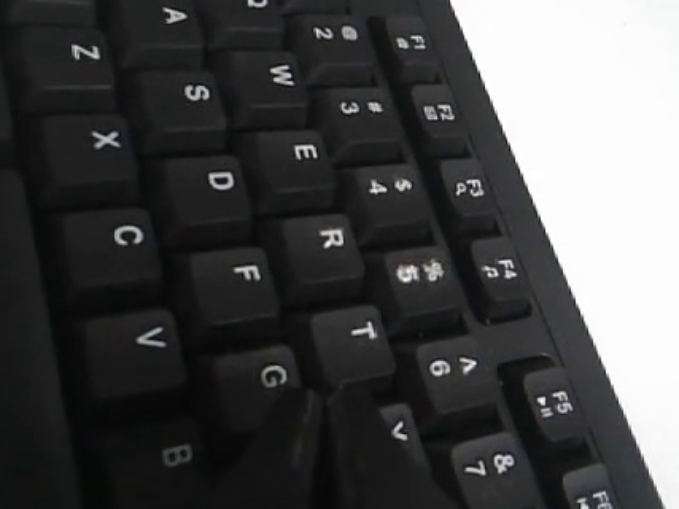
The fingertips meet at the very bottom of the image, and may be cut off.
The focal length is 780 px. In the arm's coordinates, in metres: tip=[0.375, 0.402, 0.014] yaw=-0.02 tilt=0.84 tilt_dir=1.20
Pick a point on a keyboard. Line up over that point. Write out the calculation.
Keyboard: at (180, 170)
Where the gripper would land: (306, 493)
Offset right in the picture: about -0.025 m
Offset up in the picture: about 0.055 m
Picture right, in the arm's axes = (cos(yaw), sin(yaw)) = (cos(-0.02), sin(-0.02)) = (1.000, -0.020)
Picture up, in the arm's axes = (-sin(yaw), cos(yaw)) = (0.020, 1.000)
Move = offset right * picture right + offset up * picture up = -0.025 * (1.000, -0.020) + 0.055 * (0.020, 1.000) = (-0.024, 0.056) m
Target = tip + move = (0.375, 0.402) + (-0.024, 0.056) = (0.351, 0.458) m
Length of the move = sqrt((-0.024)^2 + 0.056^2) = 0.061 m
Lined up to begin with (within 0.02 m)? 0.061 >= 0.02, so no
